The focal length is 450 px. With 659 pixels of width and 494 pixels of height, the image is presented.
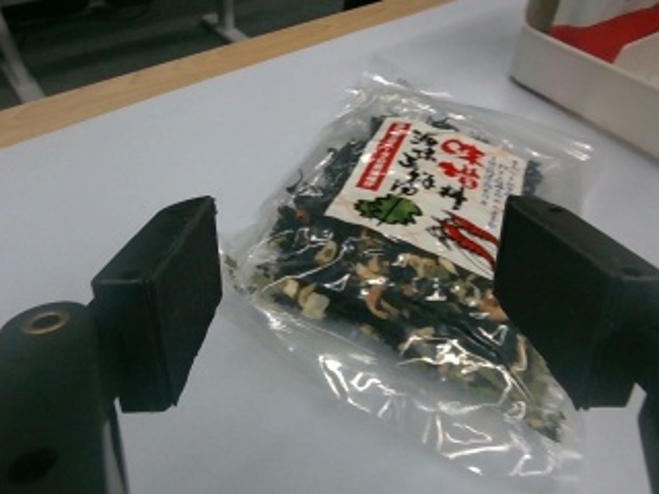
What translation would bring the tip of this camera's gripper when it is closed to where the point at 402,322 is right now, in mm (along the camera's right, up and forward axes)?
(28, -39, 98)

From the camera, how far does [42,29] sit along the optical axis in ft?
5.55

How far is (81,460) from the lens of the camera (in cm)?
4.9

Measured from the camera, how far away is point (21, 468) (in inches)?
1.93

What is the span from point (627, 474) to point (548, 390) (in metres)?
0.05

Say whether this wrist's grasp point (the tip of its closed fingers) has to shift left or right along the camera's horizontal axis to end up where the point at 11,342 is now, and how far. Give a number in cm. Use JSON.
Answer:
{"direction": "left", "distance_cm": 5.2}

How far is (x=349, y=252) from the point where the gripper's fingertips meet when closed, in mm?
115

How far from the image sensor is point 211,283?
0.321 feet

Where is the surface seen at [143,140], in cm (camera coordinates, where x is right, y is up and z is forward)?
(-12.7, 7.2, 30.4)

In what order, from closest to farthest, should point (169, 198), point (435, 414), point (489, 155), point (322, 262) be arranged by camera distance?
point (435, 414) < point (322, 262) < point (169, 198) < point (489, 155)

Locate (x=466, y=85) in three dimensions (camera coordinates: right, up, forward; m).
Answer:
(0.121, 0.143, 0.393)

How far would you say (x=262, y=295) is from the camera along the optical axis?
0.693ft

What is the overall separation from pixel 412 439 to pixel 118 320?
151mm

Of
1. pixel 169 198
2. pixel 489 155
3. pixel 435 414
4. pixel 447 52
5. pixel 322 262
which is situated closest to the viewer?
pixel 435 414

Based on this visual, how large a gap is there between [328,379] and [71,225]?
0.17m

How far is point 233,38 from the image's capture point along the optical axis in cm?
173.9

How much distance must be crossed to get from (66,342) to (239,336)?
151 millimetres

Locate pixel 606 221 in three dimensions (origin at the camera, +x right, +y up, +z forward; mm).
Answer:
(184, 17, 294)

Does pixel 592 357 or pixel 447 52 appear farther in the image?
pixel 447 52

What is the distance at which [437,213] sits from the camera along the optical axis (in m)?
0.25

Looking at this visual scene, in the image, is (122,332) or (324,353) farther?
(324,353)

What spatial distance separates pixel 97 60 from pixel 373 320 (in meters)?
1.77

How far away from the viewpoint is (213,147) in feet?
1.00

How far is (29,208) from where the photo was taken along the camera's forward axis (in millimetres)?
255

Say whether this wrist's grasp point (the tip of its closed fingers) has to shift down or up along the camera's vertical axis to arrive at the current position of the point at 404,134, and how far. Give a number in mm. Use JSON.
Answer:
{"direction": "up", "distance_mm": 70}
